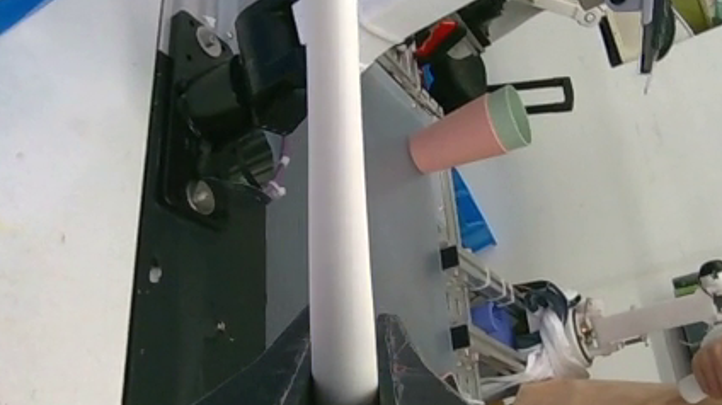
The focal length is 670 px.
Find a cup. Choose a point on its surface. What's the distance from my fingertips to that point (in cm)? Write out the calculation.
Where the fingertips would meet: at (353, 324), depth ≈ 14.9 cm
Cup: at (487, 128), depth ≈ 87.1 cm
Ahead = object depth - fingertip depth = 87.1 - 14.9 = 72.2 cm
Right of the fingertips ≈ 15.0 cm
Down from the fingertips ≈ -17.2 cm
Straight-line distance = √(ahead² + right² + down²) = √(72.2² + 15.0² + (-17.2)²) = 75.7 cm
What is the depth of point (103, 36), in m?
0.51
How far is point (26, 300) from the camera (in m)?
0.39
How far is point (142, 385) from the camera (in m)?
0.45
